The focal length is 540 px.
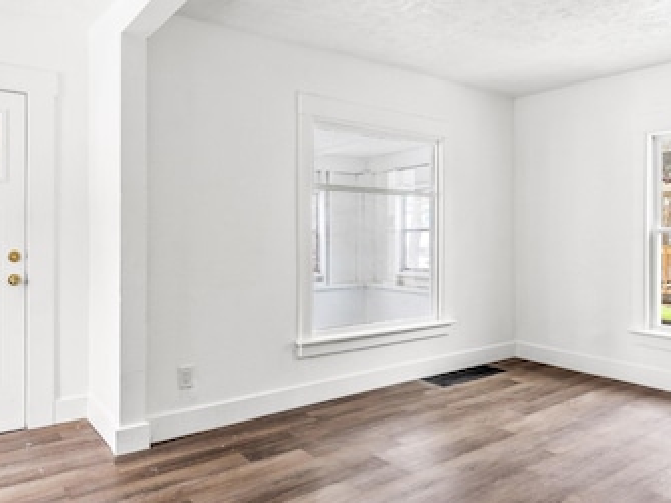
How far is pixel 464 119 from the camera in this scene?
4.77m

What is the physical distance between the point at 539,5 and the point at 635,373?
115 inches

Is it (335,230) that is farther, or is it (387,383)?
(335,230)

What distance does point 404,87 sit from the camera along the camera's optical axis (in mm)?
4318

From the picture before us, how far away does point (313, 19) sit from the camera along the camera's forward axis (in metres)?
3.29

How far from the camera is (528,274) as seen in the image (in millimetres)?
5079

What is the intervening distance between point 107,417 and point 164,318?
626mm

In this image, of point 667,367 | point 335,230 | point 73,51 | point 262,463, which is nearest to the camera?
point 262,463

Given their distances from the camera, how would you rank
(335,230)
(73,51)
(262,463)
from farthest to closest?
(335,230) > (73,51) > (262,463)

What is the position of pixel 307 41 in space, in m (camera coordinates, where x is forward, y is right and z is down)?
(3.67, -0.19, -1.42)

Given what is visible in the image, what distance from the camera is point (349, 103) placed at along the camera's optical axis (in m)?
3.98

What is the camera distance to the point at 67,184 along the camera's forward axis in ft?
11.0

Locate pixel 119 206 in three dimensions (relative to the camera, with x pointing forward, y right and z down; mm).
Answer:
(2951, -1169, -245)

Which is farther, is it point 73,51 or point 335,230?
point 335,230

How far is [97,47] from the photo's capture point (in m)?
3.29

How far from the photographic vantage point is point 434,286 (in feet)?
15.4

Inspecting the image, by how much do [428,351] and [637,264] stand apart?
1791mm

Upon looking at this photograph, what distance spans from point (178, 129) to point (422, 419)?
2.36 metres

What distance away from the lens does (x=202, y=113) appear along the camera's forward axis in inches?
132

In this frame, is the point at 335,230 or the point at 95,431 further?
the point at 335,230

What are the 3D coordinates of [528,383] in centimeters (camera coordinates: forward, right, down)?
(430, 153, 104)

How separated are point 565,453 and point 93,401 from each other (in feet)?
9.15

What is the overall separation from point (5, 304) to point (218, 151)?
1542 mm
